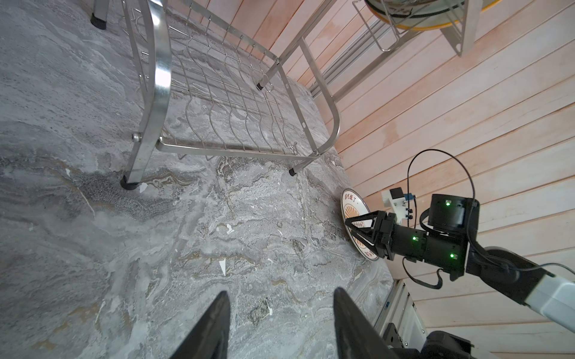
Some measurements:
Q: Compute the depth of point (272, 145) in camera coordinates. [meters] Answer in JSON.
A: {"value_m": 0.442}
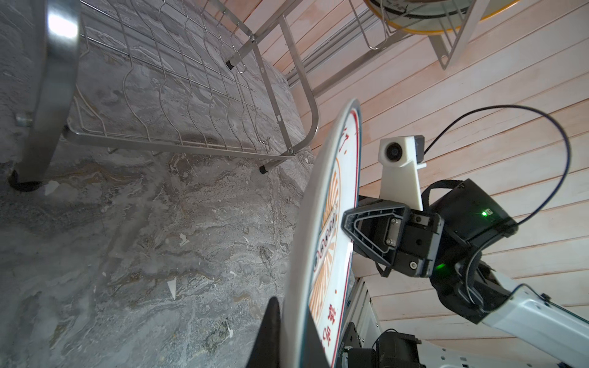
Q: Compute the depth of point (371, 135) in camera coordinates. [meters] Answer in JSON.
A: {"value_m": 0.666}
